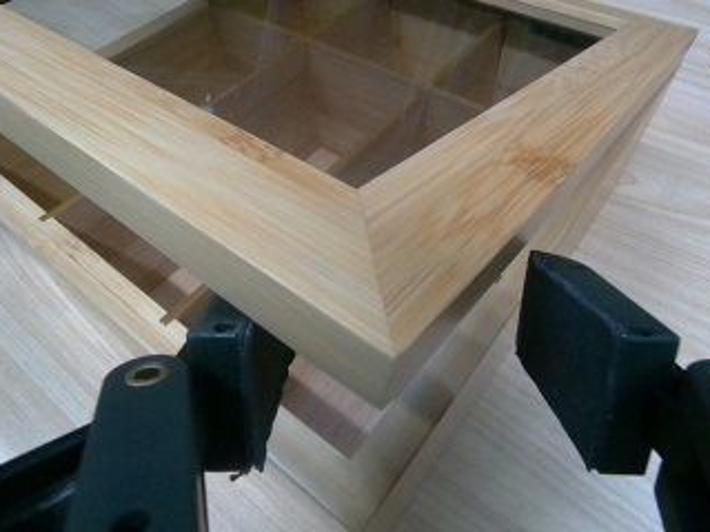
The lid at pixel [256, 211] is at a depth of 80mm.
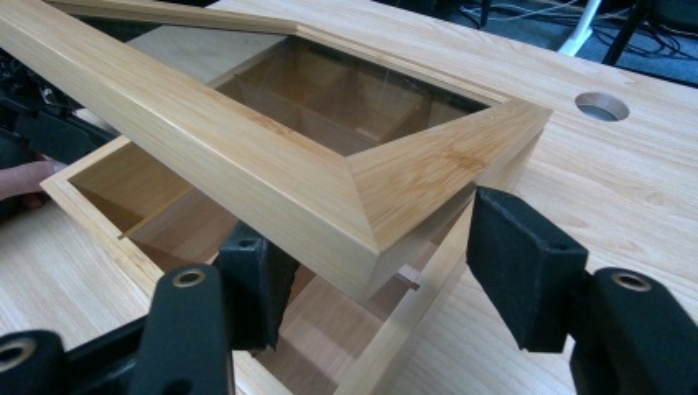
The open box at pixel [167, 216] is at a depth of 208mm.
